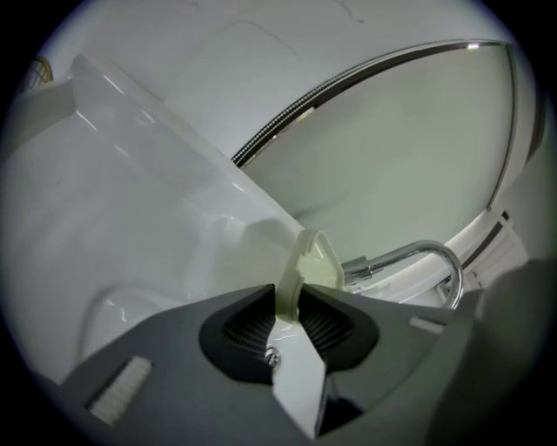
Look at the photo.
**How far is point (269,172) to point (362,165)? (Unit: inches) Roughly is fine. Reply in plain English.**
Point (362,165) lies at a distance from point (269,172) of about 9 inches.

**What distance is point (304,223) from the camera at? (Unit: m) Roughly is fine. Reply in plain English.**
The camera sees point (304,223) at a depth of 0.39 meters.

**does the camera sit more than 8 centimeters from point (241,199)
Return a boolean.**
True

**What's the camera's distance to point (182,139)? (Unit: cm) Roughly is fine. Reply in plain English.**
The estimated depth of point (182,139) from the camera is 9 centimeters.

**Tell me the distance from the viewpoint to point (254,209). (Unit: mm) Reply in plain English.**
Seen from the camera, point (254,209) lies at a depth of 147 millimeters.

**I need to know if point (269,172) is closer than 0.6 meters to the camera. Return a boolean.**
True

